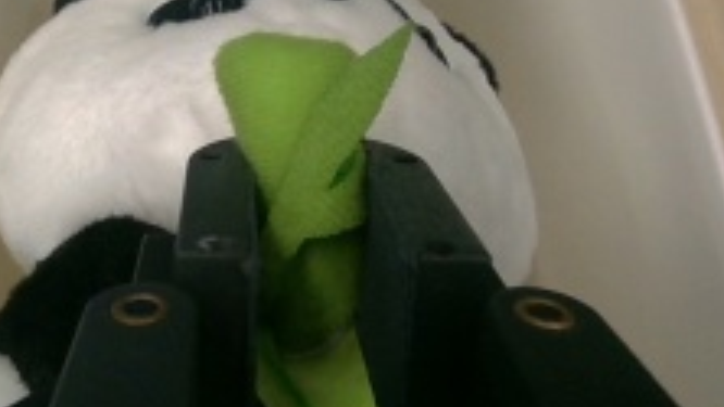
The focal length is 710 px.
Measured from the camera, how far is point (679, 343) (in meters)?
0.198

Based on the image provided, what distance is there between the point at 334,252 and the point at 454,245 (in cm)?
2.3

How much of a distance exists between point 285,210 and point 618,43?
13.8cm

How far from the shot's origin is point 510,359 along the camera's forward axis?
0.225 feet

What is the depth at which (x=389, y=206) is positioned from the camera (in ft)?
0.286

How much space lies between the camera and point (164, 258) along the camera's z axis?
0.264ft

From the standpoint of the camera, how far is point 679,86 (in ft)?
0.601

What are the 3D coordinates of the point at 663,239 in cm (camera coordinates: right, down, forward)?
(7.5, 0.8, 19.8)

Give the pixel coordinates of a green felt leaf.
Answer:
(308, 118)

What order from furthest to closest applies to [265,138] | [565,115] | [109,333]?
[565,115] → [265,138] → [109,333]

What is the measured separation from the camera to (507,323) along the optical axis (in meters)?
0.072

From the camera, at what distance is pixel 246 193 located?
87 mm

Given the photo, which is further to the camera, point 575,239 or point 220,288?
point 575,239

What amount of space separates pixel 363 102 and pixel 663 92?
0.118 metres

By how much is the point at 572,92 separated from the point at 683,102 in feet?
0.134

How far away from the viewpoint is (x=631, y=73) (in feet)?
0.651

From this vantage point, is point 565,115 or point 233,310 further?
point 565,115

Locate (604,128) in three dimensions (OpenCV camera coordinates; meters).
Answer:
(0.066, -0.021, 0.211)
